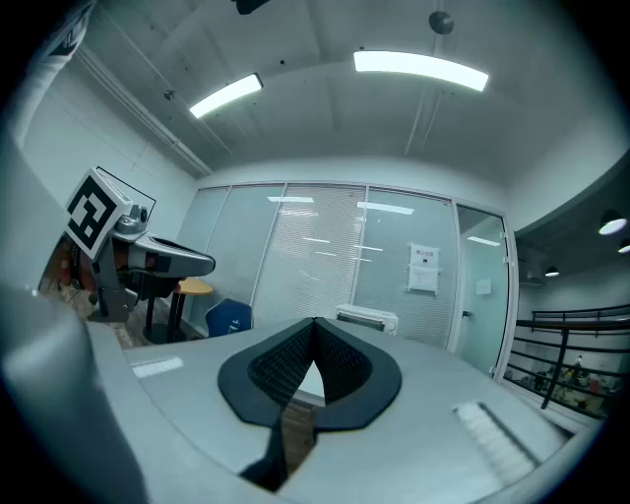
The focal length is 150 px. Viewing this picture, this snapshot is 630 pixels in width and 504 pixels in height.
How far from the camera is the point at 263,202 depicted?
6.388 ft

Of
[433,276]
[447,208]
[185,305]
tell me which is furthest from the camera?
[185,305]

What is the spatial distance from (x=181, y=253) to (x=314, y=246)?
1.470 meters

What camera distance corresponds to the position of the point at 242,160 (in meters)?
2.375

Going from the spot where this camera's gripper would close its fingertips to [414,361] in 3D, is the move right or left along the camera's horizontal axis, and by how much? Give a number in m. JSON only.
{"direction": "right", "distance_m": 0.054}

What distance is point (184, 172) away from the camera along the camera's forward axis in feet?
7.462

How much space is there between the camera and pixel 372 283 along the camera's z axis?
136.3cm

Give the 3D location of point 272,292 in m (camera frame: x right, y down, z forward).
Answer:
(-0.477, 0.505, 1.554)

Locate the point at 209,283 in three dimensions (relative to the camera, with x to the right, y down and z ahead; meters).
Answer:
(-1.486, 0.519, 1.783)

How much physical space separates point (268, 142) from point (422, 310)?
3.414 meters

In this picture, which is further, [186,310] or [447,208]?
[186,310]

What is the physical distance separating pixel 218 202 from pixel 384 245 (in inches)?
102.11

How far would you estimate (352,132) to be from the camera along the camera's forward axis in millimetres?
1979

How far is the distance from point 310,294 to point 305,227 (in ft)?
2.434

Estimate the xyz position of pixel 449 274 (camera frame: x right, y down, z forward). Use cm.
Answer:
(136.0, 27.8, 119.6)

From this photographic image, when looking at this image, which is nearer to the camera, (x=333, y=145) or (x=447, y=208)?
(x=447, y=208)

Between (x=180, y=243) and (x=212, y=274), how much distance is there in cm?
119.8

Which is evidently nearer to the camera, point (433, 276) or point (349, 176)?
point (433, 276)

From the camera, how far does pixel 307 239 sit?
1.638m

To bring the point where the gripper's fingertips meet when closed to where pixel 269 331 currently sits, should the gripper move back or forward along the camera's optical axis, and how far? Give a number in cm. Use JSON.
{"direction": "back", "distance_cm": 2.3}

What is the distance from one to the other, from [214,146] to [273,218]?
8.588ft

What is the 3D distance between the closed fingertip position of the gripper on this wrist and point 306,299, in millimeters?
1436

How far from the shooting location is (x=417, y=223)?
1411mm

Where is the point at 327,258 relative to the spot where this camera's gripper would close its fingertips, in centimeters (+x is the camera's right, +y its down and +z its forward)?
(12.8, 6.6, 142.4)

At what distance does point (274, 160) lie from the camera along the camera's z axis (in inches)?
84.54

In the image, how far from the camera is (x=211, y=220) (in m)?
2.122

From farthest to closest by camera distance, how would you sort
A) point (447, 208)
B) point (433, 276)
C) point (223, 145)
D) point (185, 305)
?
point (223, 145) > point (185, 305) > point (447, 208) > point (433, 276)
